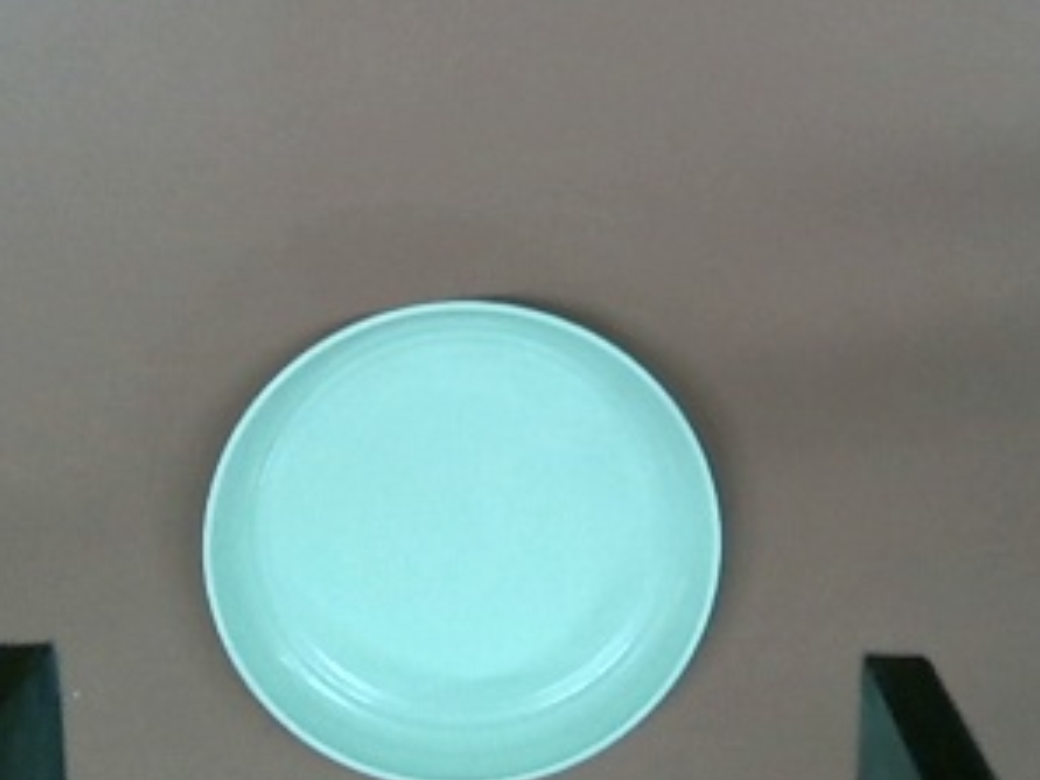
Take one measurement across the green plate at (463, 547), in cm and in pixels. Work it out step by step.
Real span ≈ 19.8 cm
Edge pixels: (204, 545), (723, 545)
Apparent span = 723 − 204 = 519 px
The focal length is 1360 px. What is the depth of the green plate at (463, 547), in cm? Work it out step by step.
Distance = focal length × real span / apparent span = 1360 × 19.8 / 519 = 51.9 cm
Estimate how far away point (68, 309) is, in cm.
52.4
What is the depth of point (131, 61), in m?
0.511
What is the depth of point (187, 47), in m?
0.511
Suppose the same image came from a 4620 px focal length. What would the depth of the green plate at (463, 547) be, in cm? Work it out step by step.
Distance = focal length × real span / apparent span = 4620 × 19.8 / 519 = 176.3 cm
